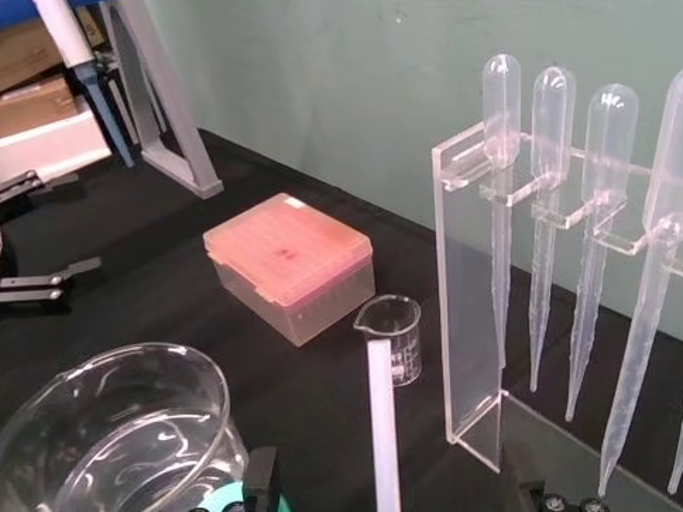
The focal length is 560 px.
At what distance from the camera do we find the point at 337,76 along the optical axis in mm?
937

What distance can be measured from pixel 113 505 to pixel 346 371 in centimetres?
17.3

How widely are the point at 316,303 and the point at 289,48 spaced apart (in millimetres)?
729

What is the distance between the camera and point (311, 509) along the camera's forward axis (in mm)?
302

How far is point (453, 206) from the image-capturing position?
232mm

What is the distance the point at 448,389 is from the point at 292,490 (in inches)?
4.18

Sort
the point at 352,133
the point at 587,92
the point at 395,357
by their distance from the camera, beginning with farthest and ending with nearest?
the point at 352,133, the point at 587,92, the point at 395,357

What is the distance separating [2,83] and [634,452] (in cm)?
178.8

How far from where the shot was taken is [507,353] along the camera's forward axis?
36.9cm

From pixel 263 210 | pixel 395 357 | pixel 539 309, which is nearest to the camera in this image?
pixel 539 309

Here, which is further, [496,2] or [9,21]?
[496,2]

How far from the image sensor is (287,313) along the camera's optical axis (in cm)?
38.5

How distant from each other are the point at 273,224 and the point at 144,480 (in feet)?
0.761

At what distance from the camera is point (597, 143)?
0.168 meters

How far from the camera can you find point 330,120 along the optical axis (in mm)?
1017

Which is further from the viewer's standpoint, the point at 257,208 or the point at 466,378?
the point at 257,208

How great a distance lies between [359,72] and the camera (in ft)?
2.915

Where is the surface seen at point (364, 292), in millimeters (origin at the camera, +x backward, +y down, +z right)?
(-432, 29, 18)

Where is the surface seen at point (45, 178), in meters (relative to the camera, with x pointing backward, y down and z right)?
(-1.576, -0.217, -0.827)

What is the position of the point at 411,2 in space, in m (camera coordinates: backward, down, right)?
(-0.736, -0.335, 0.092)

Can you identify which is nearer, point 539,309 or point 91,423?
point 539,309

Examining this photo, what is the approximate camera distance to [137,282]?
50.5 cm

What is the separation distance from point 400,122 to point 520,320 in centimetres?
54.5
